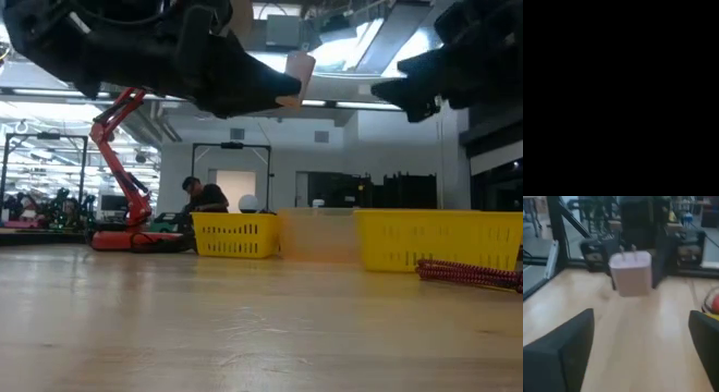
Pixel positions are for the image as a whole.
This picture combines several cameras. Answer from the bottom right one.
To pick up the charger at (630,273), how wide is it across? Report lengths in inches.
Approximately 1.7 inches

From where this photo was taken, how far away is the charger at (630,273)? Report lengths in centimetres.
Approximately 18.5 centimetres

